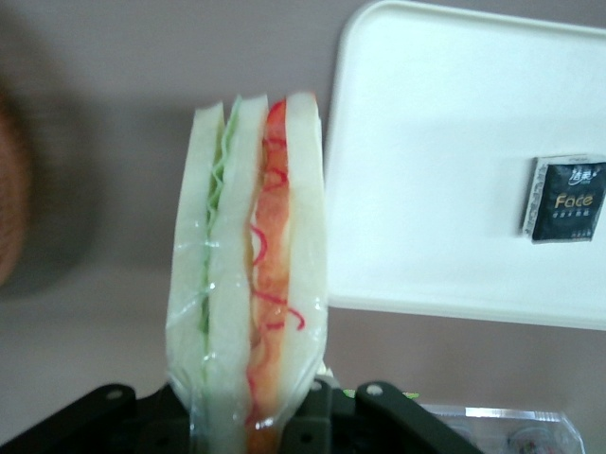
Query: depth of the sandwich at [248, 284]
(in cm) Just the number.
Result: 11.2
Query: Which object lies further away from the lens, the surface at [23, 286] or the surface at [547, 137]?
Result: surface at [23, 286]
Query: Find the depth of the surface at [408, 286]. (in cm) Just the number.
Result: 36.7
Query: Could you estimate how far the surface at [449, 190] is from the camera in cm? Just the number.
Result: 32.7
Query: Now determine: the surface at [65, 271] or the surface at [229, 235], which is farther from the camera?
Result: surface at [65, 271]
Query: depth of the surface at [247, 225]
(in cm) Just the number.
Result: 11.9
Query: need distance the surface at [65, 271] to the surface at [229, 235]
(in cm) Just the number.
Result: 32.7
